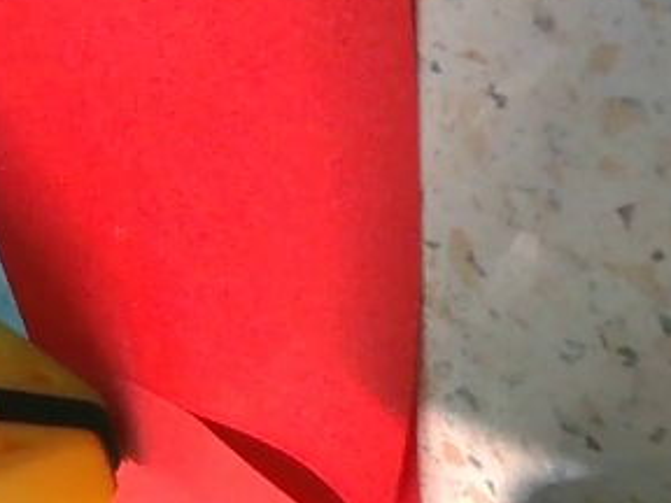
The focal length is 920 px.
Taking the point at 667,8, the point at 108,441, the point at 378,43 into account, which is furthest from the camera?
the point at 108,441

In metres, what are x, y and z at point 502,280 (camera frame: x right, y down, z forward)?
(0.015, 0.003, 0.085)

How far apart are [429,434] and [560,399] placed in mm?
20

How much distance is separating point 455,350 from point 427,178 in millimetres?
18

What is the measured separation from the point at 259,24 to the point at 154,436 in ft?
0.259

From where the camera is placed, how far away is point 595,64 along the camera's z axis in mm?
71

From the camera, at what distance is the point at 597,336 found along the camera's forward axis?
0.260 feet

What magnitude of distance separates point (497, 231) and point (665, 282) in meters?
0.016

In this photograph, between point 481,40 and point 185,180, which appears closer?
point 481,40

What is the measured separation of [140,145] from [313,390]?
40mm

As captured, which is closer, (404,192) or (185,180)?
(404,192)

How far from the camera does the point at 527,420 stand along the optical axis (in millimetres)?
89

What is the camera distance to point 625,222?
0.242 ft

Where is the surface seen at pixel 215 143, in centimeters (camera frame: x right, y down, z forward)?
(-1.5, -1.3, 11.0)

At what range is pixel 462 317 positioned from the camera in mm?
91

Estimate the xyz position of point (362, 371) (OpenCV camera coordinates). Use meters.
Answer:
(0.003, 0.014, 0.105)

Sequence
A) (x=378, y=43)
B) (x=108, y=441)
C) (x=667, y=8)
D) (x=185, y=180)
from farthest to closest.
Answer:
(x=108, y=441) → (x=185, y=180) → (x=378, y=43) → (x=667, y=8)

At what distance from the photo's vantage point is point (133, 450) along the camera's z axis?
158 millimetres

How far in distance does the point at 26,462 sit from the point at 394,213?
0.079m

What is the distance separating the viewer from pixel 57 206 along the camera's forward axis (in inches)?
5.68

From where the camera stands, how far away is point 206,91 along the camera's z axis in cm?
10.8

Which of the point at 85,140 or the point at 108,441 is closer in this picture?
the point at 85,140

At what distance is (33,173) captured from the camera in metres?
0.145
